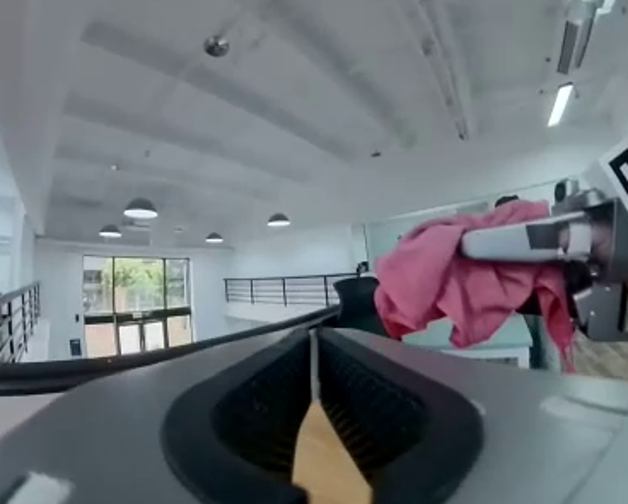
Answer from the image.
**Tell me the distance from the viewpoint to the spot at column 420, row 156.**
505 centimeters

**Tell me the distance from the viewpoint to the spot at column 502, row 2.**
150 centimeters

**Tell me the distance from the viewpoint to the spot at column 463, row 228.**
20 centimeters

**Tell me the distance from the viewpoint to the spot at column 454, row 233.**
20 centimeters

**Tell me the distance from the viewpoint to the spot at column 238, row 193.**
656 centimeters

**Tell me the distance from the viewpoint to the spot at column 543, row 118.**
362 centimeters

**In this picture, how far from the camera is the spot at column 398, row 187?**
536 centimeters

